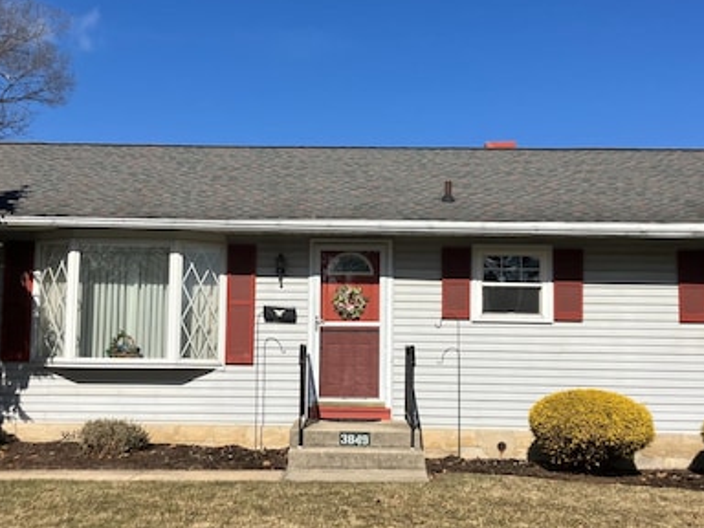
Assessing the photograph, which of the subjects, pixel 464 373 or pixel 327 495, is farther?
pixel 464 373

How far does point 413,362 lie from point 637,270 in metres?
3.15

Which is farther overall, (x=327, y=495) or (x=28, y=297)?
(x=28, y=297)

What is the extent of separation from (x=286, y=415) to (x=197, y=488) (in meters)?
2.50

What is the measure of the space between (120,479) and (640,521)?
496 cm

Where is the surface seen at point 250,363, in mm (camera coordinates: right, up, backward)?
(-1301, -1281, -9518)

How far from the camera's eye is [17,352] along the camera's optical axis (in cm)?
934

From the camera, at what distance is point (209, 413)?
946 centimetres

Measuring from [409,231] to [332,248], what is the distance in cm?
109

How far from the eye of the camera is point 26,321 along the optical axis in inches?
369

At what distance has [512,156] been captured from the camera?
12563 mm

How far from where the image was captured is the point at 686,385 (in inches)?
374

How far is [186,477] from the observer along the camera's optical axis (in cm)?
774

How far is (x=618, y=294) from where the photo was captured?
31.8ft

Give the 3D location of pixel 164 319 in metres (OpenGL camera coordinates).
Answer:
(-2.38, -0.71, -9.42)

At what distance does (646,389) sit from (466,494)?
357 cm

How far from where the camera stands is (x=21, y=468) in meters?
8.20

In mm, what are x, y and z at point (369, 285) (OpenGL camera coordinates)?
(222, -282, -9803)

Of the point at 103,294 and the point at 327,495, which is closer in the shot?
the point at 327,495

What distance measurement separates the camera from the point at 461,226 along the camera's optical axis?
929 cm

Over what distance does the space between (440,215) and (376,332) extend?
1.70 meters
